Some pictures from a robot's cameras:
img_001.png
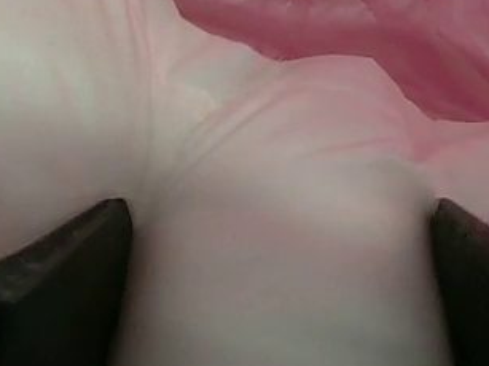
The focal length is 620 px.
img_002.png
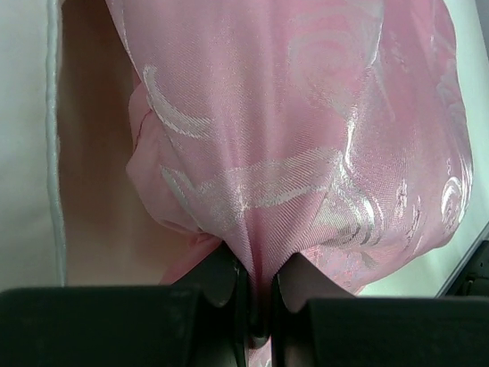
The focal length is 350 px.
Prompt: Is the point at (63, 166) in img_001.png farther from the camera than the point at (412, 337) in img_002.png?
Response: Yep.

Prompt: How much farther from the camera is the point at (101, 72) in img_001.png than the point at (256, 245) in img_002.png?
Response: 36 mm.

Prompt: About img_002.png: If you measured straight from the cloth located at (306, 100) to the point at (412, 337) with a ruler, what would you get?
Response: Around 107 mm.

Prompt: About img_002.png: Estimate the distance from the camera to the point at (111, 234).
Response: Around 229 mm.

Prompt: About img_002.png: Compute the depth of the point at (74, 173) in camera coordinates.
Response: Around 219 mm.

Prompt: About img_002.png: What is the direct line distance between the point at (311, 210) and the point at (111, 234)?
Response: Around 165 mm.

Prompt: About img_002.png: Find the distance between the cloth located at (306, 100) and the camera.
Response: Around 128 mm.

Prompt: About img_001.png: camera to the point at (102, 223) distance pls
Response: Around 129 mm.

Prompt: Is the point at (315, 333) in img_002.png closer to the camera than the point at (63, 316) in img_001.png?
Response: Yep.

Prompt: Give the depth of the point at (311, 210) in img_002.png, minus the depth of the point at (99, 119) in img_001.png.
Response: -26 mm.

